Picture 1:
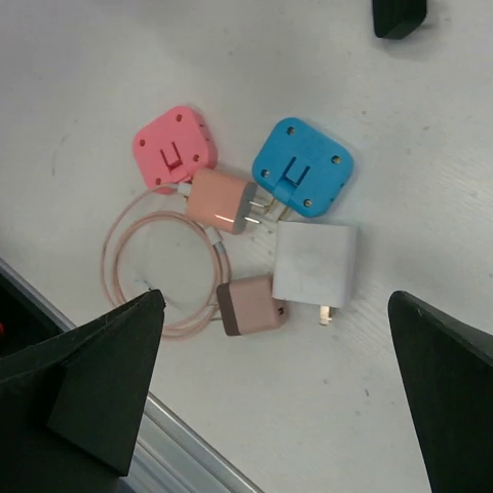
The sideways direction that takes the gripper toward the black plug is right.
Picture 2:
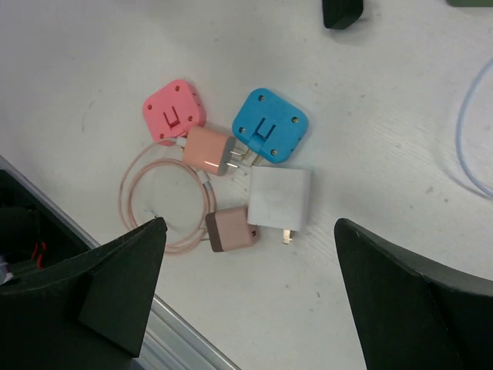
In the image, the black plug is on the right.
